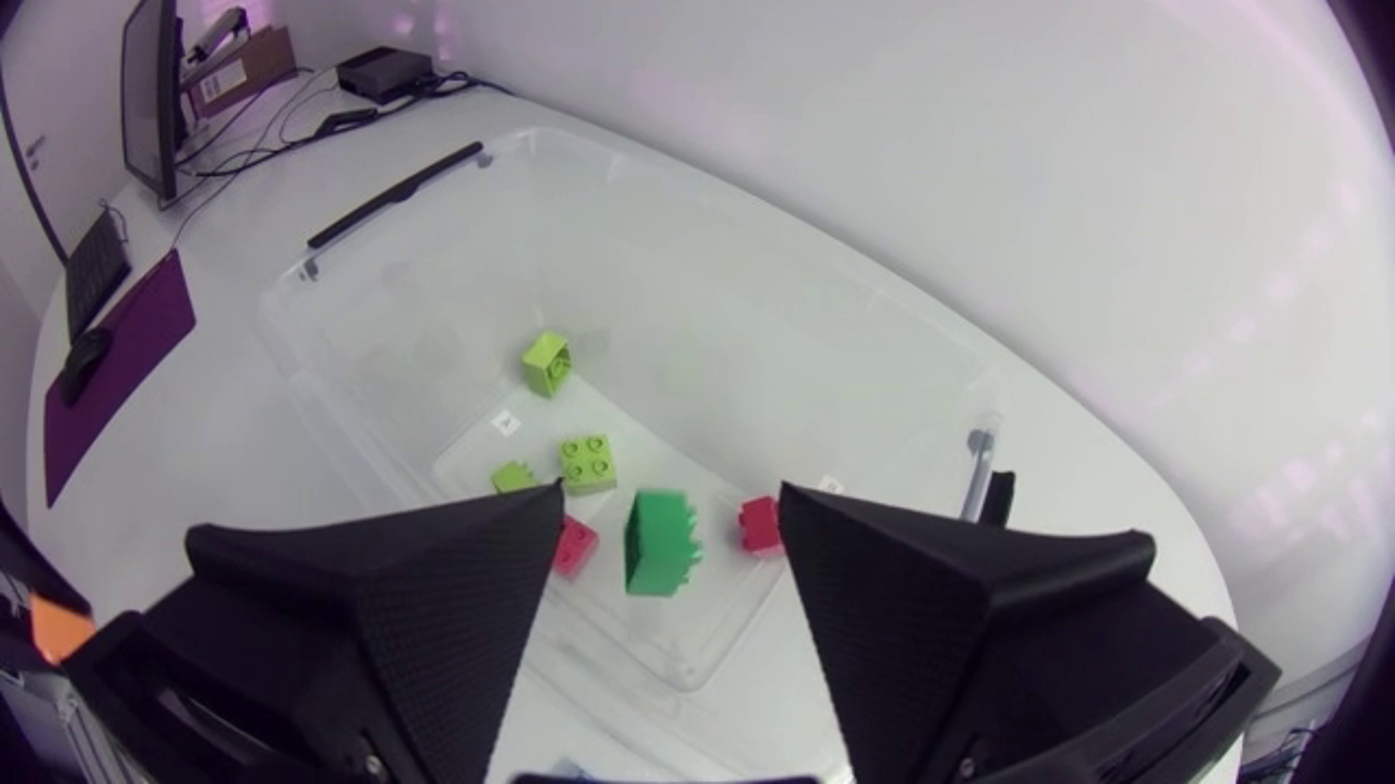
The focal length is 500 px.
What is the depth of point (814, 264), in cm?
20.4
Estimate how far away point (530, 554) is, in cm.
9.2
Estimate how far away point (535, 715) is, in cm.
22.2
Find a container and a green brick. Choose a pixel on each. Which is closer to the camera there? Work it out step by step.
Container: at (772, 369), depth ≈ 24.8 cm
Green brick: at (589, 464), depth ≈ 30.1 cm
Depths: 24.8 < 30.1
Answer: container
